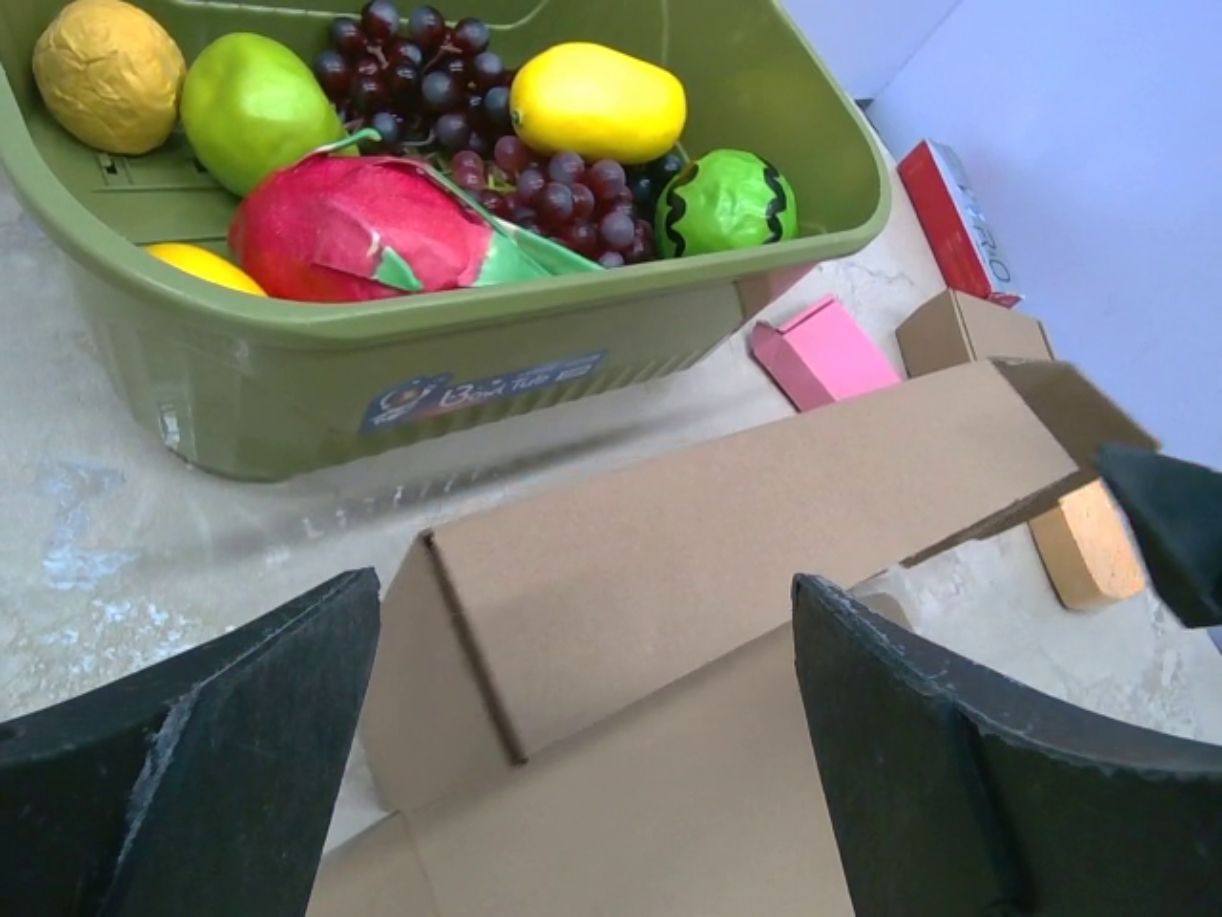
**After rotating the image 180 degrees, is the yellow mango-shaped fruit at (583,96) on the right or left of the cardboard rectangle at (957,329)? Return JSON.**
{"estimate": "right"}

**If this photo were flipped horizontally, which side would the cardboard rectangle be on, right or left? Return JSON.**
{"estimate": "left"}

